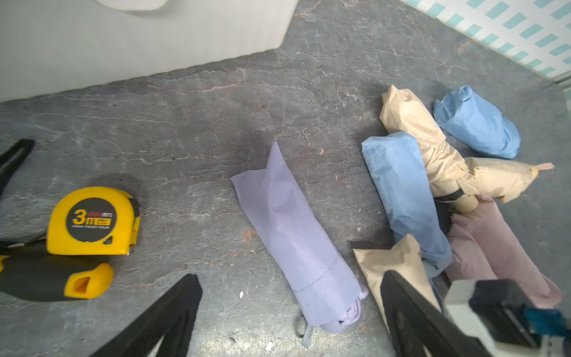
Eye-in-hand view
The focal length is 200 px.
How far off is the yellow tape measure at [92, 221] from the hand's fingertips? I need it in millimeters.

177 millimeters

